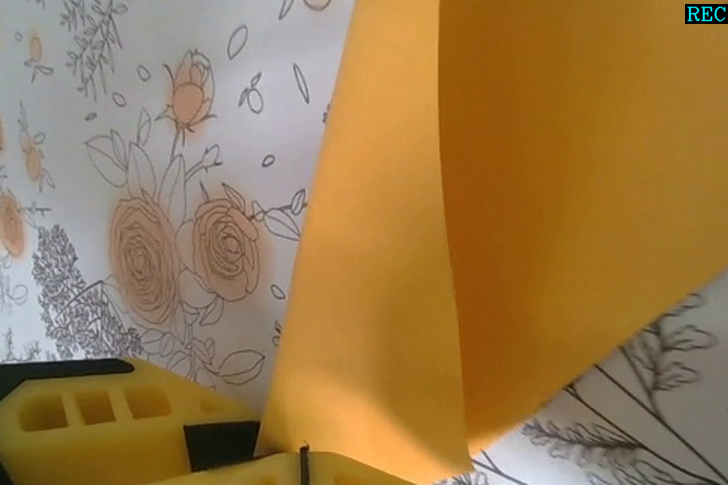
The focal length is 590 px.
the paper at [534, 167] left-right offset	3 centimeters right.
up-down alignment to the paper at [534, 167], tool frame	5 centimeters up.
